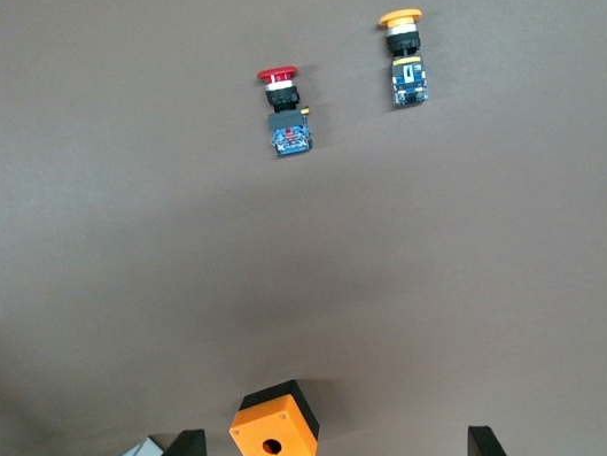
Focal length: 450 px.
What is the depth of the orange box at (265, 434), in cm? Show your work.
Real size: about 9.2 cm
Opposite edges: (237, 445), (313, 418)
Size in pixels = sqrt((313 - 237)^2 + (445 - 418)^2) = 81 px
Depth = focal length * real size / size in pixels = 450 * 9.2 / 81 = 51.1 cm
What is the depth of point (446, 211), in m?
0.469
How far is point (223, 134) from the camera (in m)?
0.445
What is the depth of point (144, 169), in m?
0.458
